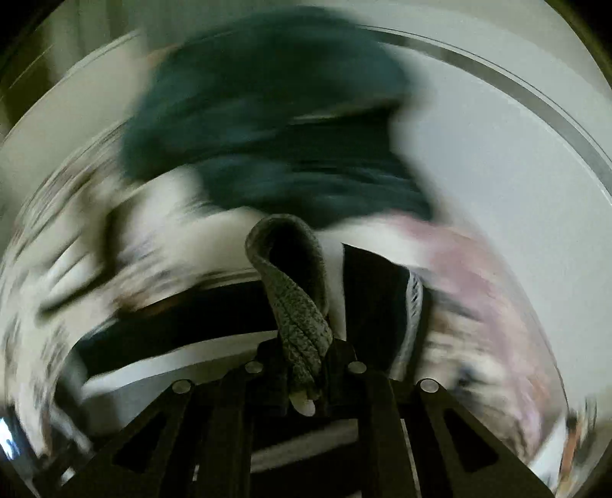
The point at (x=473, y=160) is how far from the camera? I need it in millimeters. about 257 mm
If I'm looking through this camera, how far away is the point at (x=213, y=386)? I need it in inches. about 2.7 in
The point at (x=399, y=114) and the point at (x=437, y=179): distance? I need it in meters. about 0.102 m
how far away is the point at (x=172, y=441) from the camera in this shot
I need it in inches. about 1.6 in
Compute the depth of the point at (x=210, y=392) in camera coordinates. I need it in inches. about 2.6 in
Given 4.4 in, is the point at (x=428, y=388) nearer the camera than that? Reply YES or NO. YES
